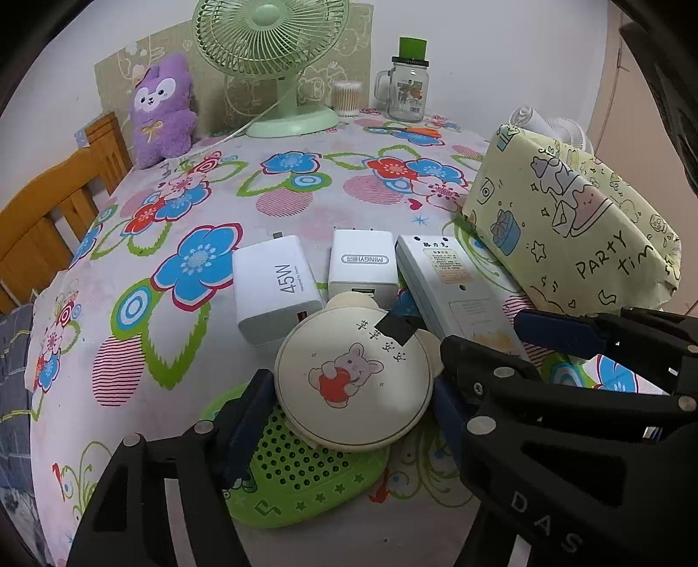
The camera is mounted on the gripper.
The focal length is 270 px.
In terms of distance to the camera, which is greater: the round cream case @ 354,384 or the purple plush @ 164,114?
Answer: The purple plush.
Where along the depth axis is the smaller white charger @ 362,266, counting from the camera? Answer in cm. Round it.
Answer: 15cm.
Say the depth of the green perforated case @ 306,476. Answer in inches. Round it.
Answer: 4in.
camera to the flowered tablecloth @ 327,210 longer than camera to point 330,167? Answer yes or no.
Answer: No.
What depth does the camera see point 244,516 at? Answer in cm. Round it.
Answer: 8cm.
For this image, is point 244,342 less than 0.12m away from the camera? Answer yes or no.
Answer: No.
